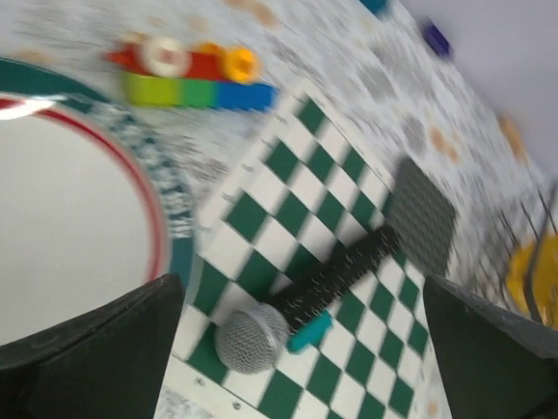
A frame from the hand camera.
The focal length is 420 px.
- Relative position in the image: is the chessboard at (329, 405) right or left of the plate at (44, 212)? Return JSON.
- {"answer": "right"}
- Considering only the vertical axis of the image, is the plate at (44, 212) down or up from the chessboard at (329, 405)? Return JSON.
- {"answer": "up"}
